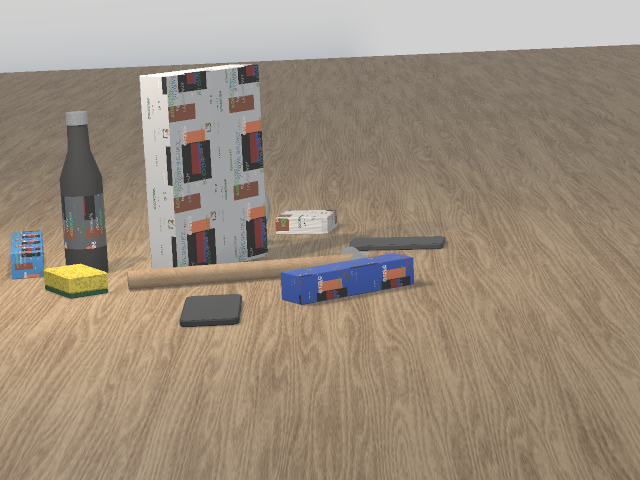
depth reading for the box at column 27, row 255 (m) = 2.40
the sponge at column 75, row 281 / the bottle at column 82, row 199 distance (m) = 0.17
deeper object, the spot at column 495, row 118 vs the sponge at column 75, row 281 = spot at column 495, row 118
distance between the box at column 27, row 255 and the spot at column 14, row 259 (m) = 0.02
which nearer the spot at column 14, row 259 vs the spot at column 131, row 122 = spot at column 14, row 259
the bottle at column 82, row 199 depth from viewpoint (m) = 2.37
distance camera to the spot at column 494, row 282 (m) = 2.22
